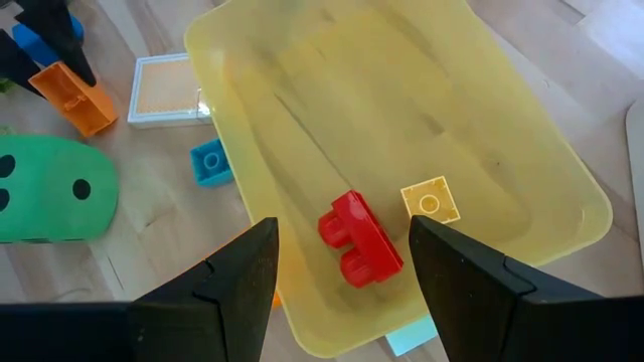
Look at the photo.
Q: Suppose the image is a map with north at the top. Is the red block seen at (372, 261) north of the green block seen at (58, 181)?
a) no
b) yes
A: a) no
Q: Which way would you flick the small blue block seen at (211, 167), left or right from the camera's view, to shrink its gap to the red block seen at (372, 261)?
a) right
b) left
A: a) right
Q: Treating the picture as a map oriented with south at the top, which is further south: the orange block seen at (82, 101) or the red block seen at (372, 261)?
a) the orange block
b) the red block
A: a) the orange block
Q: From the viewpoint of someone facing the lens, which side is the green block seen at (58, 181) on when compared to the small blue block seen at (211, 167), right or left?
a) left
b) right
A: b) right
